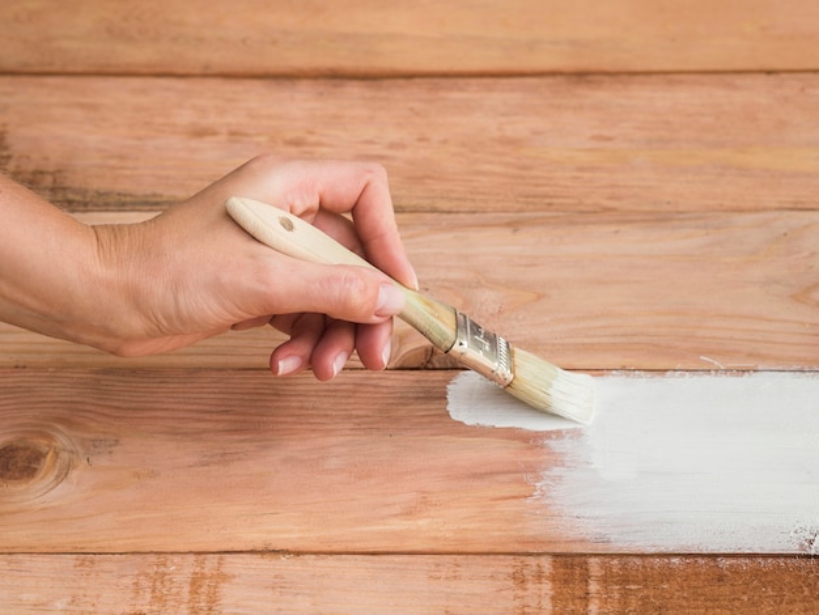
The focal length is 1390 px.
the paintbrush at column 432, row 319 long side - 19.5 cm
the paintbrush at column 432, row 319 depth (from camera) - 63.5 cm
